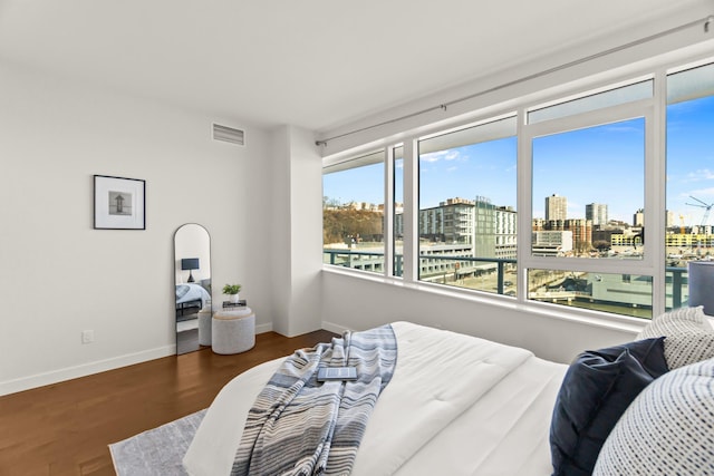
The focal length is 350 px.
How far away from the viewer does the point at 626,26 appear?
7.07 feet

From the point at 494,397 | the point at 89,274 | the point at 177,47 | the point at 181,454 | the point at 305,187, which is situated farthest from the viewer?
the point at 305,187

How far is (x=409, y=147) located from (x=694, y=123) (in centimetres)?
218

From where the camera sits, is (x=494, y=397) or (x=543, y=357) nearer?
(x=494, y=397)

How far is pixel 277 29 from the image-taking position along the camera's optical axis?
226 cm

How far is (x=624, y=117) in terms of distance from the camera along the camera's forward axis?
2.35 metres

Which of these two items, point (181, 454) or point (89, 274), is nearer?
point (181, 454)

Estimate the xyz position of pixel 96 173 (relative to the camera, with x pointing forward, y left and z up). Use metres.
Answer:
(3.16, 2.38, 0.59)

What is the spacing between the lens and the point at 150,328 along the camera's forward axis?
11.5 feet

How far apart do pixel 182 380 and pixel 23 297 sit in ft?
4.73

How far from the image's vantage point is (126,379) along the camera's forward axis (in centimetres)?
301

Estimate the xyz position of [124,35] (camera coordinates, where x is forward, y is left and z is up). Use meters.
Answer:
(2.32, 1.56, 1.36)

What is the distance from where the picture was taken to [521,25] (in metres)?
2.19

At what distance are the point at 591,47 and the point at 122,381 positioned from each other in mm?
4426

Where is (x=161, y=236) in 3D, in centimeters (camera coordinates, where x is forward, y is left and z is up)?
(356, 202, 1)

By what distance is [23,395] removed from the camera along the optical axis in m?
2.73

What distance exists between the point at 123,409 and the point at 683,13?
4.41m

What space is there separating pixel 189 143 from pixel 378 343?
3.03 m

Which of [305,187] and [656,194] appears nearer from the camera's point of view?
[656,194]

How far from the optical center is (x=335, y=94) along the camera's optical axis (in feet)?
10.7

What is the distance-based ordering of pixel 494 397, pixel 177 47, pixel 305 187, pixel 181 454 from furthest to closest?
pixel 305 187 → pixel 177 47 → pixel 181 454 → pixel 494 397

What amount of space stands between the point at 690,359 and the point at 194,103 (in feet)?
13.2

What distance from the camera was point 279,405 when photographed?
1.39 m
